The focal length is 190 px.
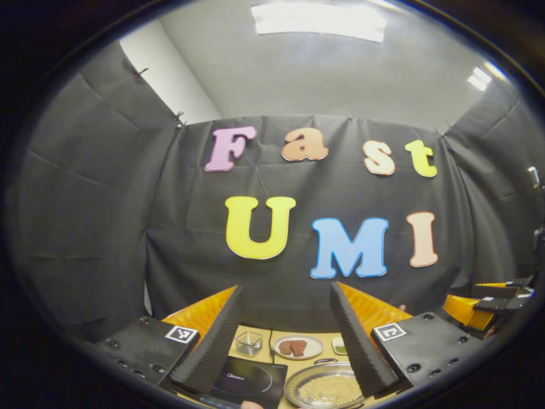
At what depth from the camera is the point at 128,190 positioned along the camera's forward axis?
0.779 meters

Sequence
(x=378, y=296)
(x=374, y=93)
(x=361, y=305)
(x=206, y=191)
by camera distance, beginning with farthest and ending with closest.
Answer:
(x=374, y=93)
(x=206, y=191)
(x=378, y=296)
(x=361, y=305)

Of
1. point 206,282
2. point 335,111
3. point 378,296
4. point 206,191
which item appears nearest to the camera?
point 378,296

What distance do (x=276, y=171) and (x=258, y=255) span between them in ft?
1.597

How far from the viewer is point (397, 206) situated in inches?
29.79

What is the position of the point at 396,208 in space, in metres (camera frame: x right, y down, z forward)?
(0.618, 0.023, 0.754)

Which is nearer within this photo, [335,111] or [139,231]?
[139,231]

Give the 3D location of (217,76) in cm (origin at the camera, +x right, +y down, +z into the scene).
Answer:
(-76.9, -192.7, 175.9)

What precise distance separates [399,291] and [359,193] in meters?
0.605

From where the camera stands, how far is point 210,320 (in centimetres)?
8.9

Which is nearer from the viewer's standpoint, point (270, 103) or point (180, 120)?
point (180, 120)

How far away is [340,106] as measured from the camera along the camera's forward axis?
6.701 feet

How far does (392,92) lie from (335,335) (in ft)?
9.284

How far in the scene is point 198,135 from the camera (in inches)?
43.66

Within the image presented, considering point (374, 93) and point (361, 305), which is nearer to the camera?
point (361, 305)

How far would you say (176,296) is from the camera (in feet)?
2.671

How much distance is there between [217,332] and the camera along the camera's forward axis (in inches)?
2.96

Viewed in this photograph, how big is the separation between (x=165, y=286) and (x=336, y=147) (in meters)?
1.351

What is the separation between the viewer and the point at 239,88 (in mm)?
1986

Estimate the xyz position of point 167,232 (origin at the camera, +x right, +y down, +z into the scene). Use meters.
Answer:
(-0.606, 0.176, 0.904)

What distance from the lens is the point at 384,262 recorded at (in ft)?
2.250

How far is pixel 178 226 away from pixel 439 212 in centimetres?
146.4

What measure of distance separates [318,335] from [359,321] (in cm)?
87.8
